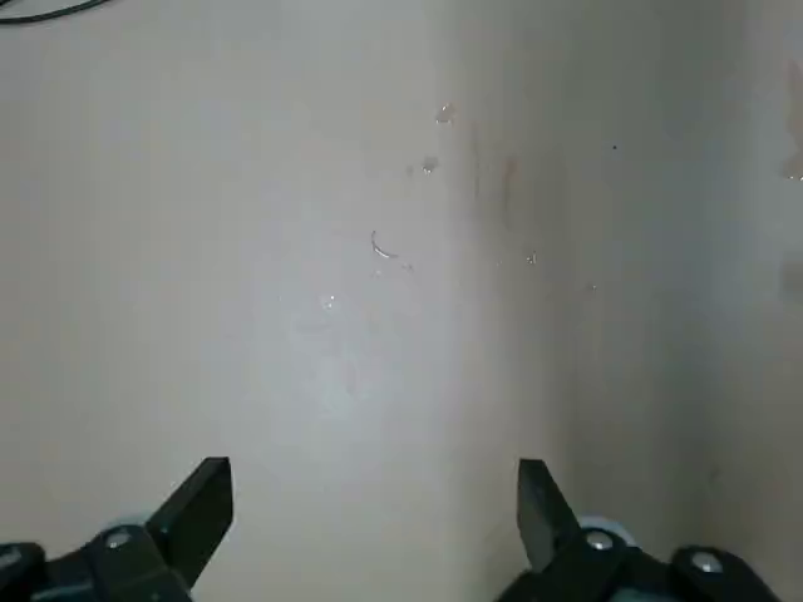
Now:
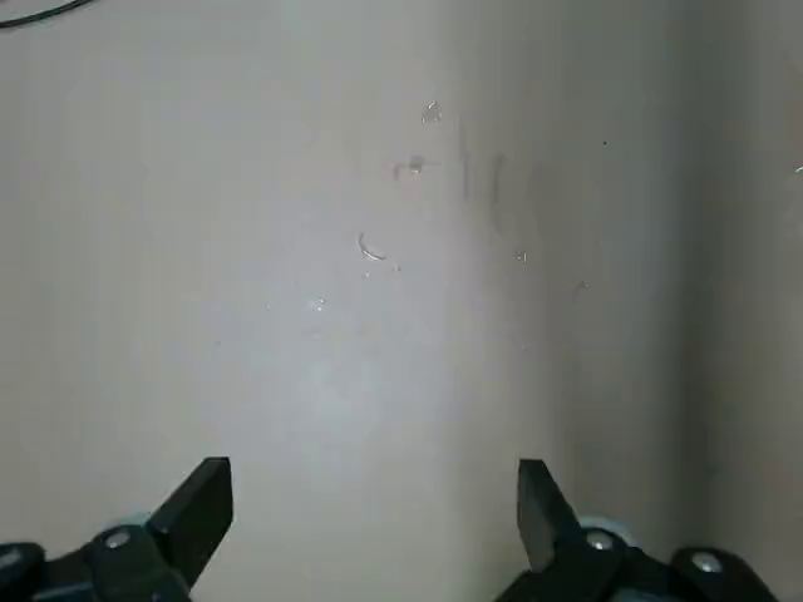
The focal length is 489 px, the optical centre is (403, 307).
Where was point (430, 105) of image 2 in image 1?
[444, 108]
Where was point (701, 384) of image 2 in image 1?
[704, 386]
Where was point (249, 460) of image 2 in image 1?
[252, 459]
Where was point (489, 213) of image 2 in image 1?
[499, 215]
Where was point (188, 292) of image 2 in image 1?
[199, 288]
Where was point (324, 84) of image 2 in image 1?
[339, 85]
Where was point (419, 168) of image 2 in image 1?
[432, 169]
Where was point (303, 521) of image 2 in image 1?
[307, 517]
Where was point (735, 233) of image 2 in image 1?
[739, 239]
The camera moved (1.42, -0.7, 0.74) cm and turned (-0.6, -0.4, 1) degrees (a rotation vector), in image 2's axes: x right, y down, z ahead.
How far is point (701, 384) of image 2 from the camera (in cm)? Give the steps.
Same point in image 1: (704, 386)
Lens distortion: small
Corrected for the turn = (704, 386) rotated by (0.6, 0.4, -1) degrees = (710, 376)
Shift in x = 710 - 701 = 9 px, too small to triangulate
Depth by eye ≈ 53.8 cm
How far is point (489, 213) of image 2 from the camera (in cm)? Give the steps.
Same point in image 1: (499, 215)
Lens distortion: small
Corrected for the turn = (499, 215) rotated by (0.6, 0.4, -1) degrees = (501, 208)
Shift in x = 501 - 489 = 12 px
Pixels from centre = 501 - 403 = 98 px
Depth = (focal length * move right - pixels from centre * move ahead) / shift = (489 * 1.42 - 98 * 0.74) / 12 = (694.38 - 72.52) / 12 = 621.86 / 12 = 51.8 cm
